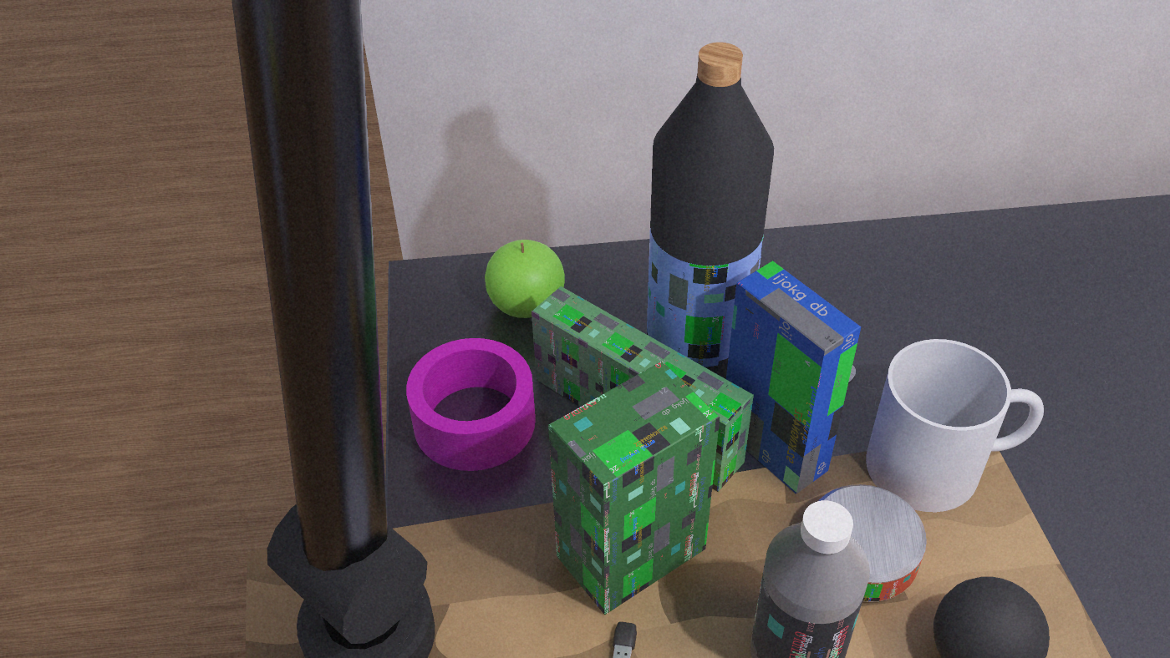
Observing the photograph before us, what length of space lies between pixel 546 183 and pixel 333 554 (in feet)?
2.25

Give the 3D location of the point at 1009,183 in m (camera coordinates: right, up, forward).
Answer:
(0.510, 0.175, 1.390)

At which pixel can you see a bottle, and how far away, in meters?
(706, 210), 0.828 meters

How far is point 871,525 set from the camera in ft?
2.78

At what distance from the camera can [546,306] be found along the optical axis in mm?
937

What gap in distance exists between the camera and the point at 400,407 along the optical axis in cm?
97.9

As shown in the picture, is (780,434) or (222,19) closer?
(780,434)

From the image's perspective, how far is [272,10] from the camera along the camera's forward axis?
1.567 feet

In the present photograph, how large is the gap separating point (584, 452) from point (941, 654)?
0.28m

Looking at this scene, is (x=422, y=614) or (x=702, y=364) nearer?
(x=422, y=614)

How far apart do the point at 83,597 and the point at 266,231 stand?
1.21 metres

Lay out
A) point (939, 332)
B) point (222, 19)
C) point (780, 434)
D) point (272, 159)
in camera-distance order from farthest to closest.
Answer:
point (222, 19) > point (939, 332) > point (780, 434) > point (272, 159)

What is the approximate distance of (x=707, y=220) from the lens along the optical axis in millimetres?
835

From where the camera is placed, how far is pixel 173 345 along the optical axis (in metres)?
1.89

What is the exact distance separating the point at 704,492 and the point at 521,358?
0.21 m

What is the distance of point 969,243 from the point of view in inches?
43.57

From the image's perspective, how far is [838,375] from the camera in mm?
826

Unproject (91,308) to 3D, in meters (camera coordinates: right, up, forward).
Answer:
(-0.833, 0.035, 1.950)
